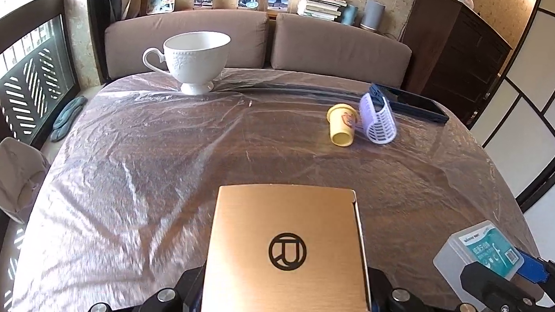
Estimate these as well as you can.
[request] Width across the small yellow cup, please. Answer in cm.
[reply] 3.1cm
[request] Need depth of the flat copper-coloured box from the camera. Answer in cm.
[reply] 8.1cm
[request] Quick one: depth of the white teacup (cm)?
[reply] 22.3cm
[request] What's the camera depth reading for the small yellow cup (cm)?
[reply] 24.5cm
